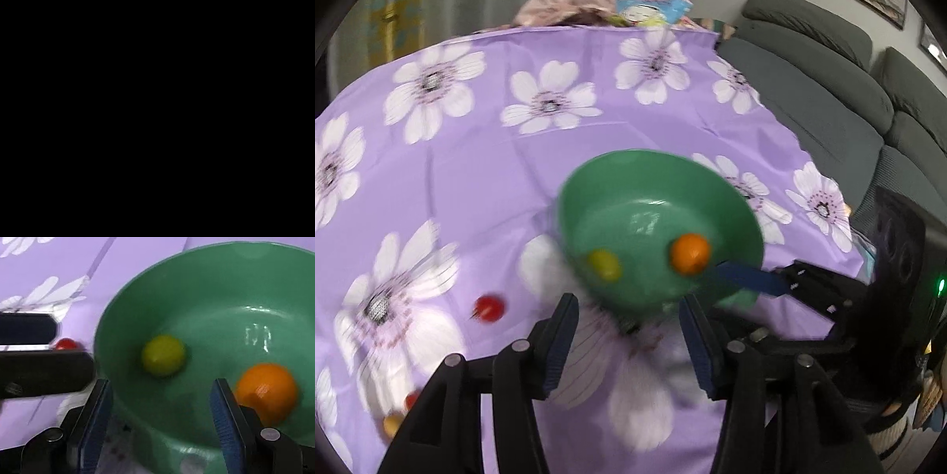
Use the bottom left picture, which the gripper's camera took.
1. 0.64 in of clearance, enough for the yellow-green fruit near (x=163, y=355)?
no
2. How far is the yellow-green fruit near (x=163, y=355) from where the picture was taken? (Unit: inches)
8.5
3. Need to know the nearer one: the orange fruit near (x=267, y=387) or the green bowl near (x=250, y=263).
orange fruit
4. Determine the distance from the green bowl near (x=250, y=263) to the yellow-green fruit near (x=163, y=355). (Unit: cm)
12.4
